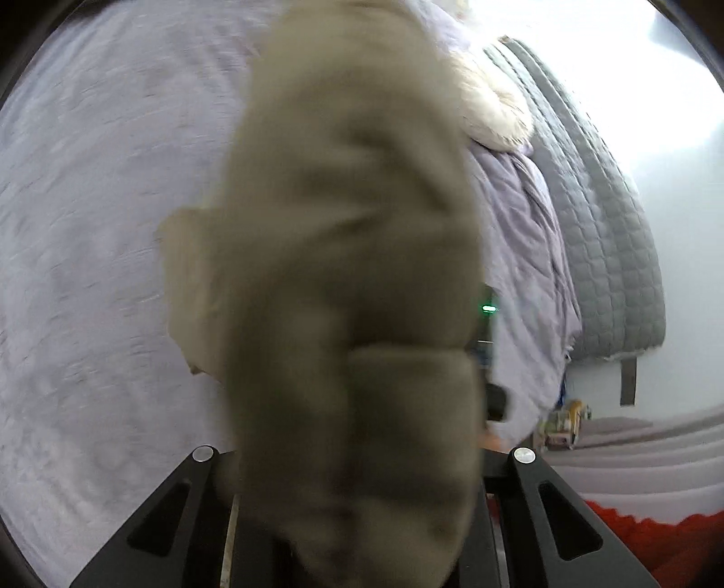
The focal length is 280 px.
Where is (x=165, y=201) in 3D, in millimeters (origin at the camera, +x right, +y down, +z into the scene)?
(-191, -102, 204)

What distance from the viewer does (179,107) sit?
0.209 m

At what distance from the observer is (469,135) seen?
2.241 ft

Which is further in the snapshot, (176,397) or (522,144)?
(522,144)

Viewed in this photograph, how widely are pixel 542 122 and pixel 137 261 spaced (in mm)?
1424

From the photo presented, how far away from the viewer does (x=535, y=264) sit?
0.687 meters

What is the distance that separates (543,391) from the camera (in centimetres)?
62.0

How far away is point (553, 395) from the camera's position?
0.642 metres

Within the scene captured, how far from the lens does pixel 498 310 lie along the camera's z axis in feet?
1.909

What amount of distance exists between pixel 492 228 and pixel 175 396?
28.74 inches

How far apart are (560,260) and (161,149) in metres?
0.976

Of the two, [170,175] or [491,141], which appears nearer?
[170,175]

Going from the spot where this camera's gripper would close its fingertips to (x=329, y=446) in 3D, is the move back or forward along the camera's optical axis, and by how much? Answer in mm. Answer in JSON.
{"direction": "back", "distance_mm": 75}

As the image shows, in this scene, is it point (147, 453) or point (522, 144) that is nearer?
point (147, 453)

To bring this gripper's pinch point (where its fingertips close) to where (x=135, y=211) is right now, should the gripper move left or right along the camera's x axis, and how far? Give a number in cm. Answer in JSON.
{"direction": "left", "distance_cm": 21.3}

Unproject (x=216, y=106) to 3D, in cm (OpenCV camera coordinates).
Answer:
(-17.8, -24.3, 23.6)

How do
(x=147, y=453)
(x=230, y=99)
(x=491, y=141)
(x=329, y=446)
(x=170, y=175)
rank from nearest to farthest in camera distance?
(x=329, y=446) → (x=147, y=453) → (x=170, y=175) → (x=230, y=99) → (x=491, y=141)

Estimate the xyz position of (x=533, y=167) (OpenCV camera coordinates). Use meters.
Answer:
(0.621, -0.512, 0.789)

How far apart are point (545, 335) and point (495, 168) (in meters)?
0.510

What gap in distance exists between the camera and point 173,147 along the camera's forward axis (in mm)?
205

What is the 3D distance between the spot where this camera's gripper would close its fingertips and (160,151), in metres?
0.295

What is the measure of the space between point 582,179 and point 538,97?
443mm

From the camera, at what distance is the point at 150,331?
0.599 ft

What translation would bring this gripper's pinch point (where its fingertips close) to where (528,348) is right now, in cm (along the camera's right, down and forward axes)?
(42.6, 7.3, 49.7)

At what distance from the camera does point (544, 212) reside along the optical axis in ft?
2.335

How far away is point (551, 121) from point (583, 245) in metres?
0.579

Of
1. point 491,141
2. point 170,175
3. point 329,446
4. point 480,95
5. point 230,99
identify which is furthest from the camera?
point 491,141
